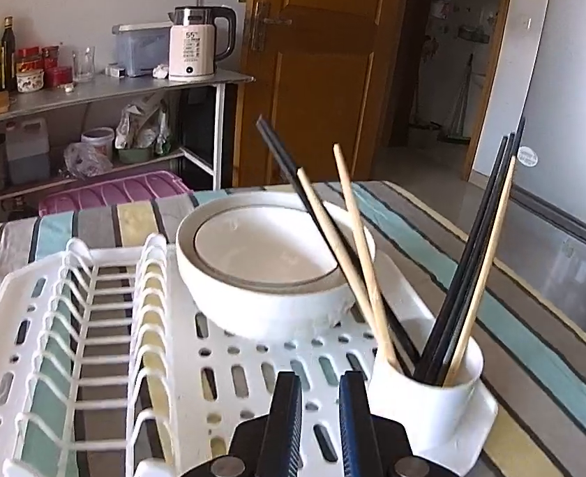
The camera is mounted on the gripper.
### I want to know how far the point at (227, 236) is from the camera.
35.5 cm

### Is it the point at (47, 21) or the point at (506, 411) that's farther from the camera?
The point at (47, 21)

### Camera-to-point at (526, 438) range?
26.8 cm

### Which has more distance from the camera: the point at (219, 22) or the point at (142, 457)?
The point at (219, 22)

